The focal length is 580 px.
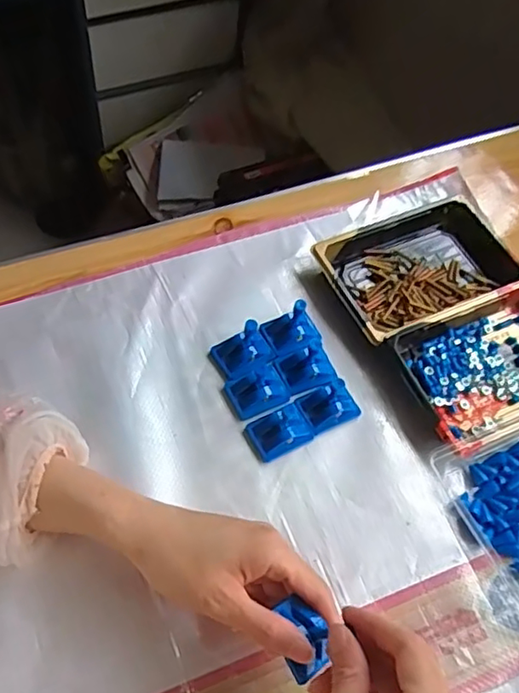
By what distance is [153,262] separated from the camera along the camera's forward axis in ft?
1.73

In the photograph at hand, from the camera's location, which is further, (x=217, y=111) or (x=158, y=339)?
(x=217, y=111)

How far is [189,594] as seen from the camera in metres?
0.33

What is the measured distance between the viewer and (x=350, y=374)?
1.613ft

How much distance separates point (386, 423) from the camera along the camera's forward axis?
0.47 metres

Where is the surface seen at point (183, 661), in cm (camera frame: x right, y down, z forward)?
(-4.9, 20.4, 35.9)

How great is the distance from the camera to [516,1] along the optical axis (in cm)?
136.2

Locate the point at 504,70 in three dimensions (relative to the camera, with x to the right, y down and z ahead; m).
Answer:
(0.553, -0.625, 1.463)

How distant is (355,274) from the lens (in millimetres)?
559

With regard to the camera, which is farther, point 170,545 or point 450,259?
point 450,259

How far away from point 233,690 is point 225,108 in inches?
43.62

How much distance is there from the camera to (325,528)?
0.42 meters

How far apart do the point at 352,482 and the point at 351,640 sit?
14.3 cm

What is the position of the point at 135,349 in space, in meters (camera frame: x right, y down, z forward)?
(-0.102, 0.003, 0.472)

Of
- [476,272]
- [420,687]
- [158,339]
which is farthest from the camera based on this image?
[476,272]

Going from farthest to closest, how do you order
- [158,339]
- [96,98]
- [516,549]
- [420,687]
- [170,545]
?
[96,98] > [158,339] > [516,549] > [170,545] > [420,687]

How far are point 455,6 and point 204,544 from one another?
142.9 centimetres

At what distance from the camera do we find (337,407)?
0.46m

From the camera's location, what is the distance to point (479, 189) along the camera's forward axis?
633 mm

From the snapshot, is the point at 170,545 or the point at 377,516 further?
the point at 377,516

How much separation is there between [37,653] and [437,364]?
0.37 m

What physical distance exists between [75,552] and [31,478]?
0.07m

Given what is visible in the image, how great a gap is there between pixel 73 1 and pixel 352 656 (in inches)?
43.59
